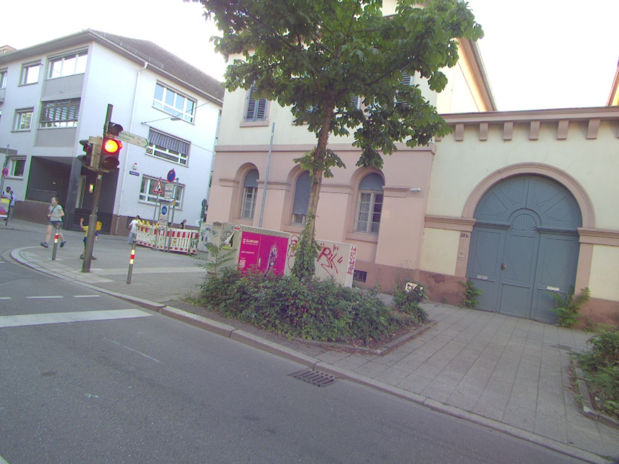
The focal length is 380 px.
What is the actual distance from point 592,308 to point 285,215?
992 cm

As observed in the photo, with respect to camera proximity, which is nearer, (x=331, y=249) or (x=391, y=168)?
(x=331, y=249)

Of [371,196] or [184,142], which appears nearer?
[371,196]

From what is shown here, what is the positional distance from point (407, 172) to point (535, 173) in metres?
3.53

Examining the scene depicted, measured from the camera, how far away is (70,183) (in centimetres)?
2269

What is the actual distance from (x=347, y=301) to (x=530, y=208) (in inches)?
264

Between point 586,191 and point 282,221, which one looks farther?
point 282,221

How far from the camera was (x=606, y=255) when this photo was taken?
908 centimetres

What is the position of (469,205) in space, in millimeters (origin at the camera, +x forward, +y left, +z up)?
(11030, -4737, 746)

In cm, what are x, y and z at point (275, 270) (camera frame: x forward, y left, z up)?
(903, 79, -88)

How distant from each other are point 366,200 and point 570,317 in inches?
272

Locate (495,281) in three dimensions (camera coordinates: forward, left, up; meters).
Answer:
(10.63, -5.37, -1.37)

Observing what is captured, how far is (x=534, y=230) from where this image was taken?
1022 centimetres

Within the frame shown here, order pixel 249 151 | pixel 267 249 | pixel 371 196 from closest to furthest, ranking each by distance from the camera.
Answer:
pixel 267 249
pixel 371 196
pixel 249 151

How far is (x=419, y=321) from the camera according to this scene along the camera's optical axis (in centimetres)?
804

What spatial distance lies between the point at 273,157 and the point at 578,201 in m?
10.1

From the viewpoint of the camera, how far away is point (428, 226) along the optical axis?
38.0ft

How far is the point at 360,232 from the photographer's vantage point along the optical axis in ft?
42.5

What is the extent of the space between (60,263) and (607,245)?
13938 mm

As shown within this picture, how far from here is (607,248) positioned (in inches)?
358

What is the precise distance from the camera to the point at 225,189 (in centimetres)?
1603

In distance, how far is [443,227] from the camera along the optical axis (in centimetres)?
1133

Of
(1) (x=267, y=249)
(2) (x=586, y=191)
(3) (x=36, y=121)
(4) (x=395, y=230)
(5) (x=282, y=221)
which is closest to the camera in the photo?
(1) (x=267, y=249)
